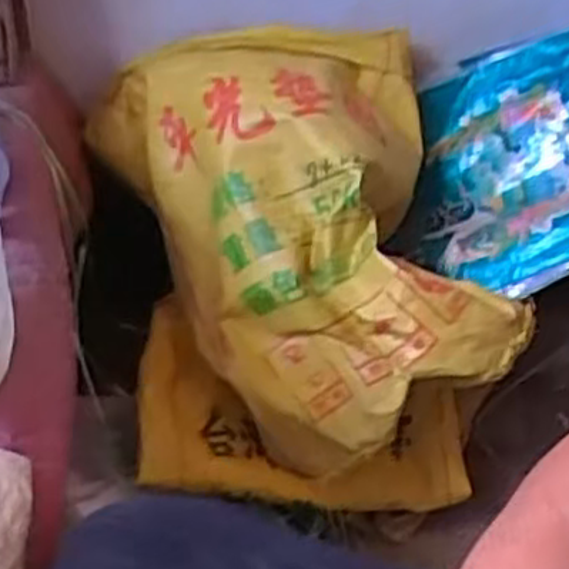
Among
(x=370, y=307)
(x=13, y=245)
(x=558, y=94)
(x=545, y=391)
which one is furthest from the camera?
(x=545, y=391)

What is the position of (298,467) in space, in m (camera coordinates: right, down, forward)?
(0.015, 0.191, 1.012)

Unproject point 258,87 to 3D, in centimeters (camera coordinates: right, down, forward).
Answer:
(-2.6, -19.9, 103.0)

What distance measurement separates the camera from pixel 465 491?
1070 millimetres

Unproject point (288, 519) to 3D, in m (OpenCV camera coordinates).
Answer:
(0.005, 0.255, 1.042)

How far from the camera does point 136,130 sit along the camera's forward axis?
1.141 metres

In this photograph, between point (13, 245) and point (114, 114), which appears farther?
point (114, 114)

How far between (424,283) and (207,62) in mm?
342

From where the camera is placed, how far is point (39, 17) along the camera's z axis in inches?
45.86

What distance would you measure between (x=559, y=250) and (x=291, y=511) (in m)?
0.391

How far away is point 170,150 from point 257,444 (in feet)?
1.082

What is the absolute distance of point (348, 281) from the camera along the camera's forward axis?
96.7 centimetres

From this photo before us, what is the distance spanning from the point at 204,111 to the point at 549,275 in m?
0.390

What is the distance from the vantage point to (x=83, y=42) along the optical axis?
125.5 cm

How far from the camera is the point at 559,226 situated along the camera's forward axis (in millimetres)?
1020

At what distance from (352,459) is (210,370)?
0.179 m

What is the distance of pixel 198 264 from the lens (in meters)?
1.046

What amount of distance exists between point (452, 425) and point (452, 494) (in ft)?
0.261

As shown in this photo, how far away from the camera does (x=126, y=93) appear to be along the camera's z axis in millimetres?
1117

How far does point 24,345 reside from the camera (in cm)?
67.8

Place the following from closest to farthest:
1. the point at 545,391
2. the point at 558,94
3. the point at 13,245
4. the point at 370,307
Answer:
the point at 13,245 → the point at 370,307 → the point at 558,94 → the point at 545,391

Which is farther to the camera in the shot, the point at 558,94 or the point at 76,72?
the point at 76,72

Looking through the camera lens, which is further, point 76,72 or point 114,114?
point 76,72
